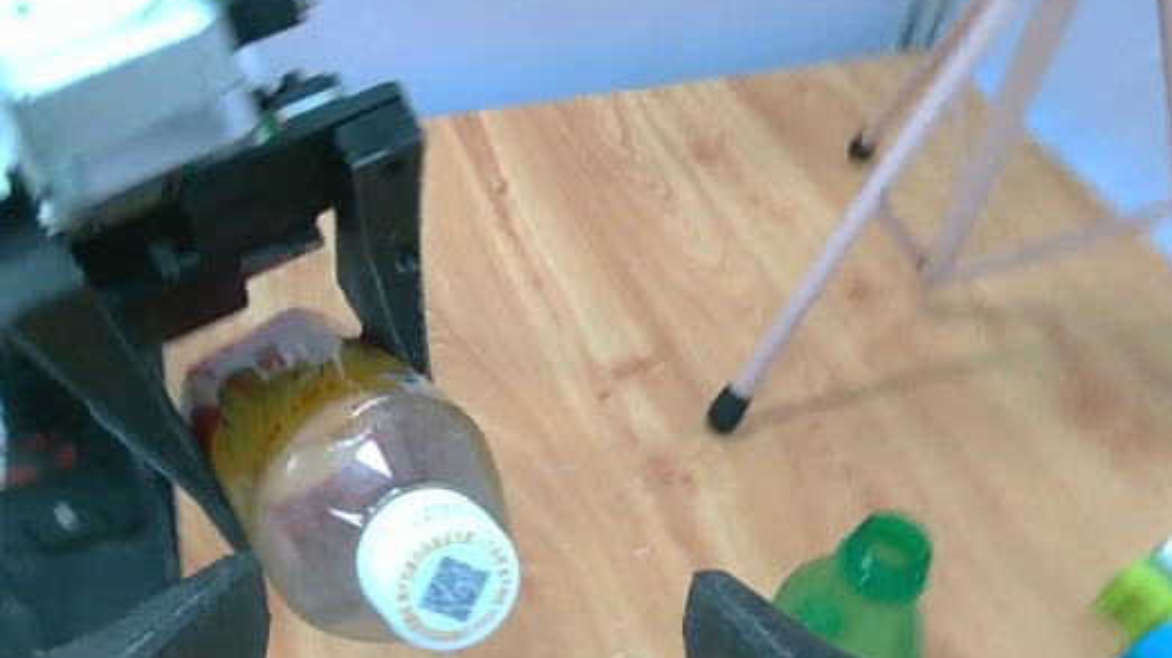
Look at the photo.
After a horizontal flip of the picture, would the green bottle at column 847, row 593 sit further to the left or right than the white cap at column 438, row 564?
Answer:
Left.
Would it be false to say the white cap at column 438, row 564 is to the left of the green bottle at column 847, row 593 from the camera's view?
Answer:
No.
